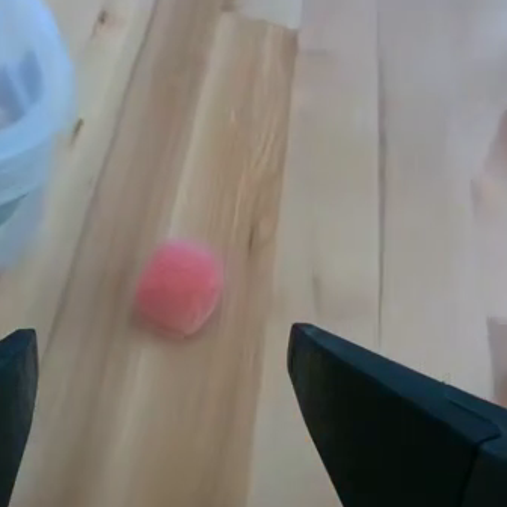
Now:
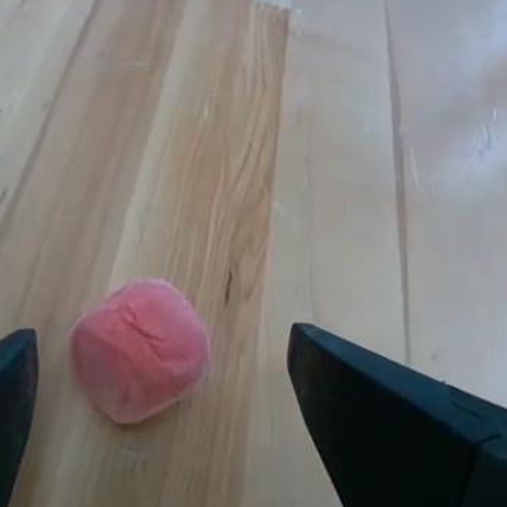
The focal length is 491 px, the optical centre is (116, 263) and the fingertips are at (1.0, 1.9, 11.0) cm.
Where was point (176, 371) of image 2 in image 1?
[206, 304]
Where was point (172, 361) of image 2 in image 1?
[204, 297]
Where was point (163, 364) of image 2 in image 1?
[198, 300]
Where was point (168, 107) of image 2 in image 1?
[204, 112]
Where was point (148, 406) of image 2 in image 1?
[187, 327]
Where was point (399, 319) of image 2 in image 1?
[375, 263]
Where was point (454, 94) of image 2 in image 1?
[434, 91]
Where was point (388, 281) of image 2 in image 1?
[369, 235]
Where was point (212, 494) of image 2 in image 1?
[238, 379]
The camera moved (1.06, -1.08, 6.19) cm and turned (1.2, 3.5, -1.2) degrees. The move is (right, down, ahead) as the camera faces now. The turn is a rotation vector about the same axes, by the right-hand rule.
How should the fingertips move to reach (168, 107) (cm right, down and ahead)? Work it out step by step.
In image 1: (204, 112)
Lens distortion: small, but the point shifts too little to triangulate reliably
Depth by eye ≈ 17.1 cm
Right of the camera = (x − centre x) × depth / focal length = (168 − 116) × 17.1 / 491 = 1.8 cm
Down from the camera = (y − centre y) × depth / focal length = (107 − 263) × 17.1 / 491 = -5.4 cm
Offset = (right, down, depth) − fingertips = (1.8, -5.4, 17.1) − (1.0, 1.9, 11.0) = (0.8, -7.3, 6.1) cm
If I closed now, would that point be between the fingertips? no
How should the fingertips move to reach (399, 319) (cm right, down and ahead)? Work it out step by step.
In image 1: (375, 263)
Lens distortion: small
Without the rotation = (375, 263) rotated by (-1.2, -3.5, 1.2) degrees = (338, 278)
Parallax in x = 338 − 399 = -61 px
Pixels from centre = 338 − 116 = 222 px
Depth = (focal length × move right − pixels from centre × move ahead) / parallax = (491 × 1.06 − 222 × 6.19) / (-61) = (520.46 − 1374.18) / (-61) = -853.72 / (-61) = 14.0 cm
Right of the camera = (x − centre x) × depth / focal length = (399 − 116) × 14.0 / 491 = 8.1 cm
Down from the camera = (y − centre y) × depth / focal length = (319 − 263) × 14.0 / 491 = 1.6 cm
Offset = (right, down, depth) − fingertips = (8.1, 1.6, 14.0) − (1.0, 1.9, 11.0) = (7.1, -0.3, 3.0) cm
If I closed now, would that point be between the fingertips? no
